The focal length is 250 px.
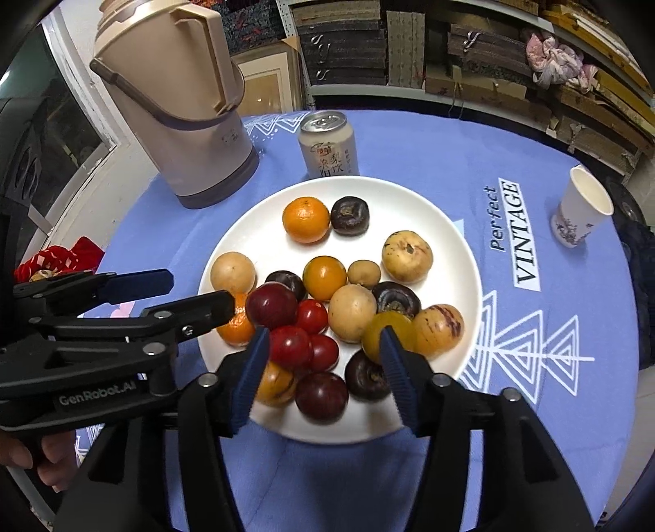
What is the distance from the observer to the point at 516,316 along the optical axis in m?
0.191

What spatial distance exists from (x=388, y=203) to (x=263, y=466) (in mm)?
290

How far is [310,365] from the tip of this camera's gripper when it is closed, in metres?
0.061

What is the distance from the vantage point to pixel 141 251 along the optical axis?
0.334 meters

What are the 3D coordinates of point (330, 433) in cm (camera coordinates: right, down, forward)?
(0.5, 11.7, 15.2)

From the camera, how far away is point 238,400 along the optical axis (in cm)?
7.1

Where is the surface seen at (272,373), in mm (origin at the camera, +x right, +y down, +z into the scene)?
(-36, 73, 166)

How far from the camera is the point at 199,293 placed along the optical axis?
0.226 m

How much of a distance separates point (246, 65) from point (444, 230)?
1289 millimetres

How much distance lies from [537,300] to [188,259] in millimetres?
422

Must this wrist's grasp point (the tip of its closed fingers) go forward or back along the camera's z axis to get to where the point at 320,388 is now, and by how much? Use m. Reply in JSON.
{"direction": "forward", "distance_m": 0.026}

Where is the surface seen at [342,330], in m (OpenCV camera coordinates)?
(0.014, 0.046, 0.185)

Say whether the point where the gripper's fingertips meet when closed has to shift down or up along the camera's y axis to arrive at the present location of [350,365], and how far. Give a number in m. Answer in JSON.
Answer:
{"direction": "down", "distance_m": 0.035}

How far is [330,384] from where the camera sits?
15.9 centimetres

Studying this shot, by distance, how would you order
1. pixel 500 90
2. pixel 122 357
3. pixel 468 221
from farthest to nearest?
pixel 500 90
pixel 468 221
pixel 122 357

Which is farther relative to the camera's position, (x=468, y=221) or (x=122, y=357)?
(x=468, y=221)

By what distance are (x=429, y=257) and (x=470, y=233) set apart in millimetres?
93

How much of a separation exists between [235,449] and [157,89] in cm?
38.2

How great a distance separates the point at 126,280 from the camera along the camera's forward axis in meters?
0.128

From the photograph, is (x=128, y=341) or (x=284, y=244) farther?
(x=284, y=244)

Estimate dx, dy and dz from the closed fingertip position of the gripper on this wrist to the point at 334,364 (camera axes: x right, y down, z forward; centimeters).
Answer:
(0.7, 3.6, 5.6)

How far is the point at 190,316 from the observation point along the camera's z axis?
0.321ft

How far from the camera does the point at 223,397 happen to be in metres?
0.070

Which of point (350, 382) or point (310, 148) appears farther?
point (310, 148)

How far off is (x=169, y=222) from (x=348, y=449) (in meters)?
0.400

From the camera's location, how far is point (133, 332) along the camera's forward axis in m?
0.068

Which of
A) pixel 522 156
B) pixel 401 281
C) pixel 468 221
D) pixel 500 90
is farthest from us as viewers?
pixel 500 90
